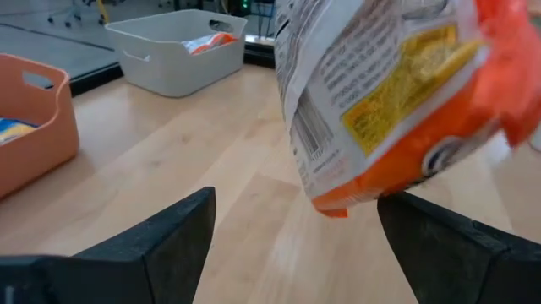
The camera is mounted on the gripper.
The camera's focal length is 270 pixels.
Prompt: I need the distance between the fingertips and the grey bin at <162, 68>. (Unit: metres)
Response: Estimated at 0.337 m.

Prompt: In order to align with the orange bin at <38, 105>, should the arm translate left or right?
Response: Left!

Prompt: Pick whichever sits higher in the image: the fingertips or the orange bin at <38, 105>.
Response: The orange bin at <38, 105> is higher in the image.

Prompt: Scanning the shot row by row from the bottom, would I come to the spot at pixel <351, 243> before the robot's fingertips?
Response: Yes.

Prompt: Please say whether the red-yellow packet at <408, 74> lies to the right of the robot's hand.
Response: yes

